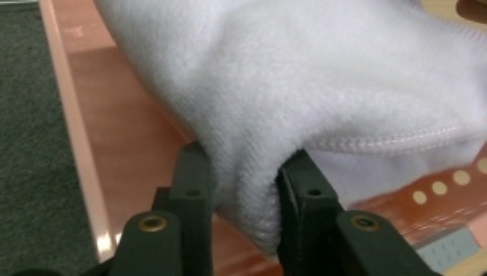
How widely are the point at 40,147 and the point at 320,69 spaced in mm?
924

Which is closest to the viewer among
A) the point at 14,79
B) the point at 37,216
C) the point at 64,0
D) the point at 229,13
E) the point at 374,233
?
the point at 374,233

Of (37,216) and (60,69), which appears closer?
(60,69)

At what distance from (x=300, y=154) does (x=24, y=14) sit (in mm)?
1233

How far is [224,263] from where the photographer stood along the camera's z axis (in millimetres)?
200

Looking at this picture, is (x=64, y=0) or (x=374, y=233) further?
(x=64, y=0)

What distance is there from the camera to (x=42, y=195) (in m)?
0.792

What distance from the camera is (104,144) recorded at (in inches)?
8.26

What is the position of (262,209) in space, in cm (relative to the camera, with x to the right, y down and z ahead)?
(0.5, 1.9, 9.0)

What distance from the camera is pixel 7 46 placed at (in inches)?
37.58

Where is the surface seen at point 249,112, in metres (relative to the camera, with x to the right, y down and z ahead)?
(0.001, -0.007, 0.094)

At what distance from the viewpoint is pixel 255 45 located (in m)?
0.101

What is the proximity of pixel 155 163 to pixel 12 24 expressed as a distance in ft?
3.550

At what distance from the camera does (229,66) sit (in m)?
0.097

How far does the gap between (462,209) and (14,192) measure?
88.0cm

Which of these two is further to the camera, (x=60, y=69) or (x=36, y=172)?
(x=36, y=172)

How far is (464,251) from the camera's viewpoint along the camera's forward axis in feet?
0.512

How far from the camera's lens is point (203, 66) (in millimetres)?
100

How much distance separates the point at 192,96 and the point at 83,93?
15.5cm

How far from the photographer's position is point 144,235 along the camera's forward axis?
0.062m

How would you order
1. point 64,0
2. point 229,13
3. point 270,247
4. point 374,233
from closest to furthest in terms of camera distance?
point 374,233, point 270,247, point 229,13, point 64,0

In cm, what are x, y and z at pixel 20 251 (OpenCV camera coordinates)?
(-50.1, 25.4, 71.7)

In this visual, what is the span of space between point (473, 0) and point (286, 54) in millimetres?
207
